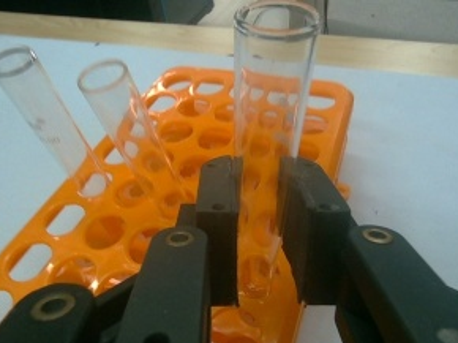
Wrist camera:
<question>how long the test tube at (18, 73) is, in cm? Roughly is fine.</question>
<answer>7 centimeters.</answer>
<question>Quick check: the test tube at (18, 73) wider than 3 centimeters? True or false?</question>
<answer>False.</answer>
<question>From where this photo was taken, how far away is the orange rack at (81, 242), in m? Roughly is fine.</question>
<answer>0.15 meters.</answer>
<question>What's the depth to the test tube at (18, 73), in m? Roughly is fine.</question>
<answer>0.11 meters.</answer>
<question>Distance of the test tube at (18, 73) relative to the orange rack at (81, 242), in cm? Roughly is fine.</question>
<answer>7 centimeters.</answer>
